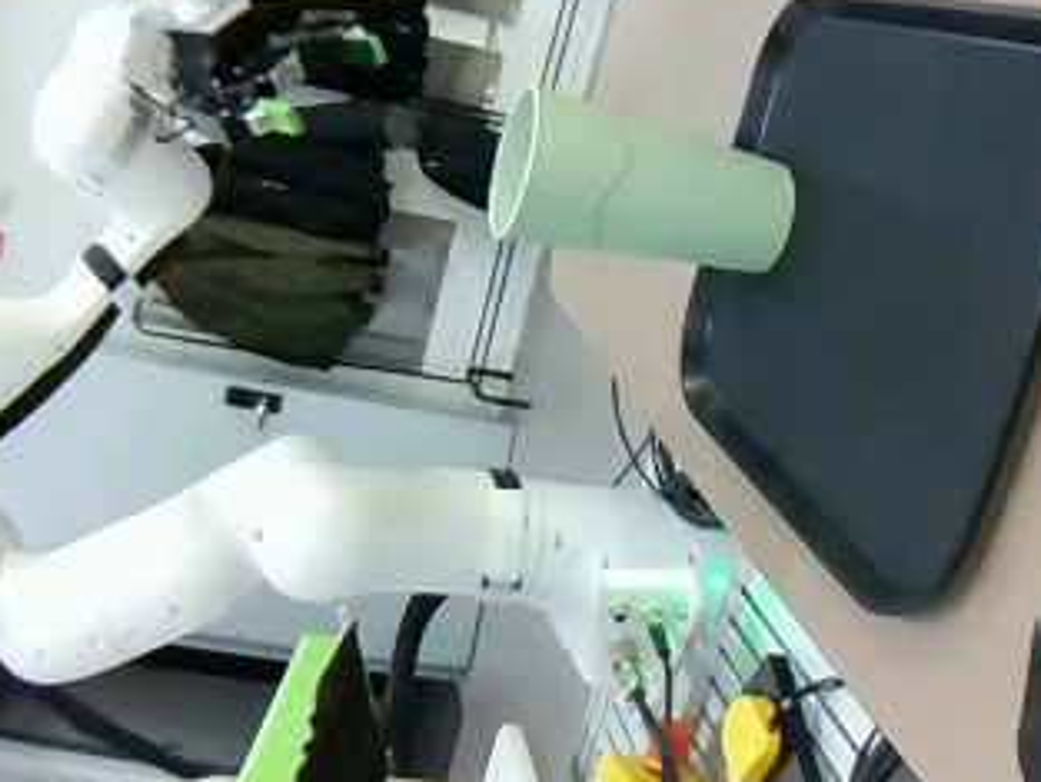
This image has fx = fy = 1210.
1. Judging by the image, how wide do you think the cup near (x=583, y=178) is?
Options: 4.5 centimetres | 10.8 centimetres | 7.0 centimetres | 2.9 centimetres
7.0 centimetres
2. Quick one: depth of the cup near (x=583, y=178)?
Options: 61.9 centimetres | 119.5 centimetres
61.9 centimetres
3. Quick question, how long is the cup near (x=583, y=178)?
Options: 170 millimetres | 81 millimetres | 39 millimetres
170 millimetres
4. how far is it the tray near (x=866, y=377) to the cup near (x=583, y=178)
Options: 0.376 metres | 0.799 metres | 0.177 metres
0.177 metres
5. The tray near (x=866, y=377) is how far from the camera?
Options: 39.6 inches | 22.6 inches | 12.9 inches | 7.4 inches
22.6 inches
